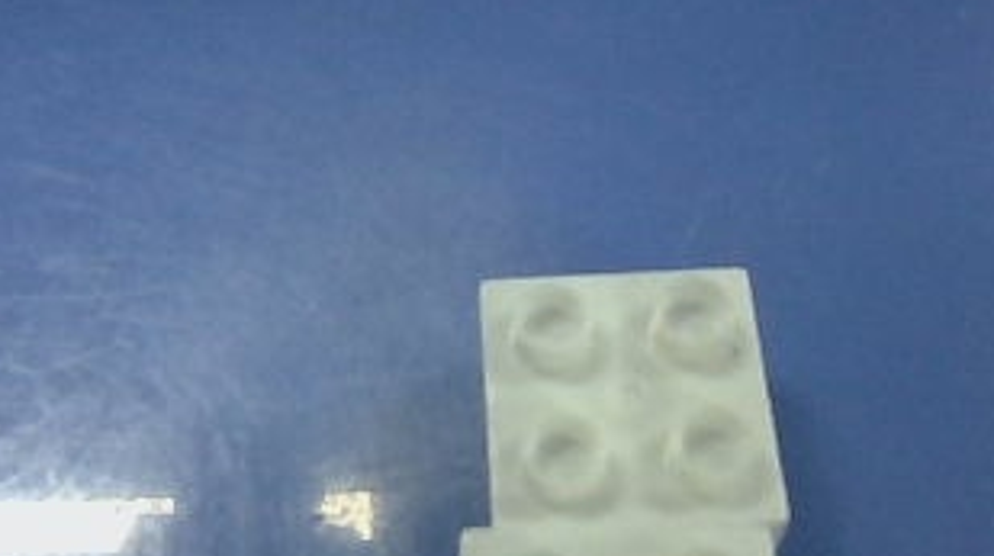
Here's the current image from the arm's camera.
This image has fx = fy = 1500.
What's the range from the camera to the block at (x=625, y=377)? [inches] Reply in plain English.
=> The distance from the camera to the block at (x=625, y=377) is 6.6 in.
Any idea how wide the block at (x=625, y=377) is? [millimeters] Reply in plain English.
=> From the image, the width of the block at (x=625, y=377) is estimated at 31 mm.
